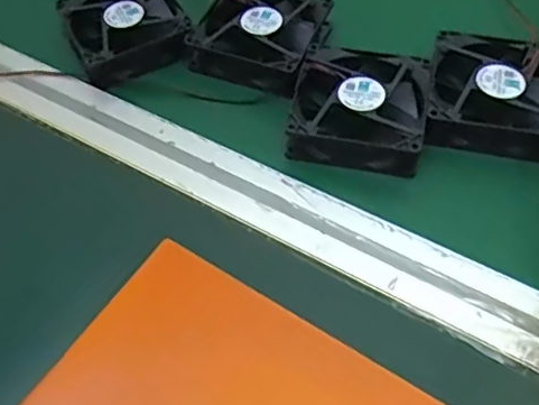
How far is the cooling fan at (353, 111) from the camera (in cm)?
42.1
